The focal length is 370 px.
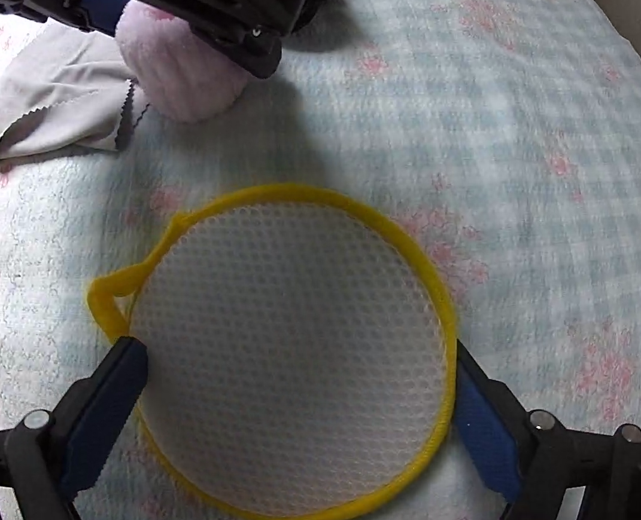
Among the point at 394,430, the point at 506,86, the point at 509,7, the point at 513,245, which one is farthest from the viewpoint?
the point at 509,7

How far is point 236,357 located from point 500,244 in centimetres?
10.1

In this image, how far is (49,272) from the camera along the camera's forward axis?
0.412 ft

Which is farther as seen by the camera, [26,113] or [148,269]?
[26,113]

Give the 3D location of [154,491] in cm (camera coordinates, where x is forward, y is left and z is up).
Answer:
(10.5, 5.8, -8.6)

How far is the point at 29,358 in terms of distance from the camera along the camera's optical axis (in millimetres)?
115

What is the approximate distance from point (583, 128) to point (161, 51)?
0.192 m

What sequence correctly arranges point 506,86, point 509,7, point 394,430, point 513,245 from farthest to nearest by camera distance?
point 509,7, point 506,86, point 513,245, point 394,430

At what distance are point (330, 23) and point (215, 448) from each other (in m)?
0.189

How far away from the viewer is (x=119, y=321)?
105mm

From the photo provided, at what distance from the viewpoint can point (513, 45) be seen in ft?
0.512

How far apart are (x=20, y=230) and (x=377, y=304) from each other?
0.160 metres

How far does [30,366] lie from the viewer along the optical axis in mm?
115

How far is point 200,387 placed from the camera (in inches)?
3.98

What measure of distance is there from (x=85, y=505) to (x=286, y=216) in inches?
5.54

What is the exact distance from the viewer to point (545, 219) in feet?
0.426

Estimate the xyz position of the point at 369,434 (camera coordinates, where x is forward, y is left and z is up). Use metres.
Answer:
(0.096, -0.015, -0.050)

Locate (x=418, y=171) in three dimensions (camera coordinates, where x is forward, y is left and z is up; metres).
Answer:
(0.135, -0.038, 0.033)

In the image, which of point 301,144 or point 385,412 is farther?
point 301,144

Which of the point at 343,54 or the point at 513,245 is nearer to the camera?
the point at 513,245

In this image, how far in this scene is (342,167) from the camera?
13.5 centimetres

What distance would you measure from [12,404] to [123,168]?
119 millimetres

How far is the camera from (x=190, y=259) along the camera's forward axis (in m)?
0.109
